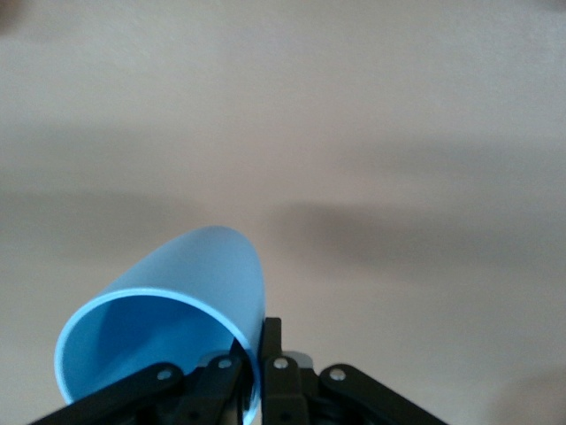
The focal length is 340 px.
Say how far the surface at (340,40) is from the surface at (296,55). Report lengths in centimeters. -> My estimate is 4.1 cm.
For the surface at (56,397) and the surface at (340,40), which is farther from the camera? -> The farther one is the surface at (56,397).
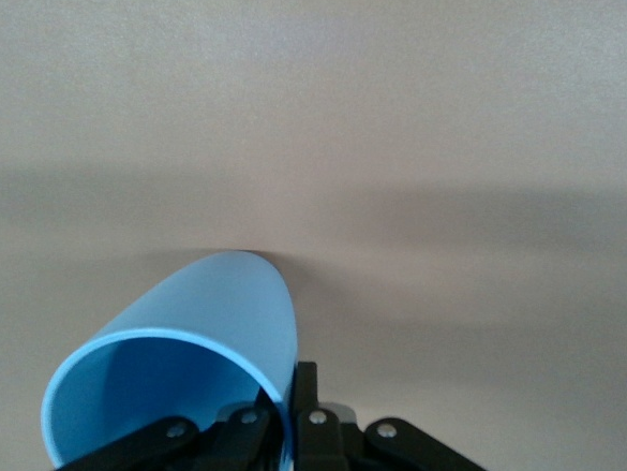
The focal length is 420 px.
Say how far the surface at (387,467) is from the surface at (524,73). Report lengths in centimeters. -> My estimate is 17.4 cm.
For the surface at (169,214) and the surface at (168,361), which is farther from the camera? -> The farther one is the surface at (169,214).
